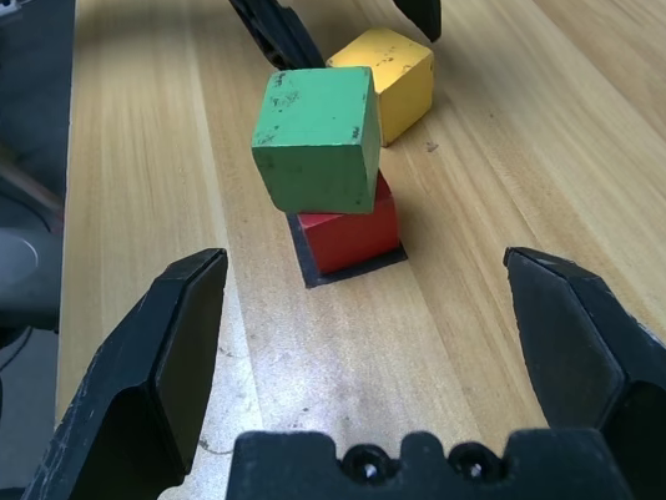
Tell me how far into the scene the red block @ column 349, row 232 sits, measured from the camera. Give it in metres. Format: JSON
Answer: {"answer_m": 0.211}
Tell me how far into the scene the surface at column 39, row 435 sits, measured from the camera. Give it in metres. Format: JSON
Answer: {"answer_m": 1.044}
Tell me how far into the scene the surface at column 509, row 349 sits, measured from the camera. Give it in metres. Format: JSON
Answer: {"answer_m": 0.197}
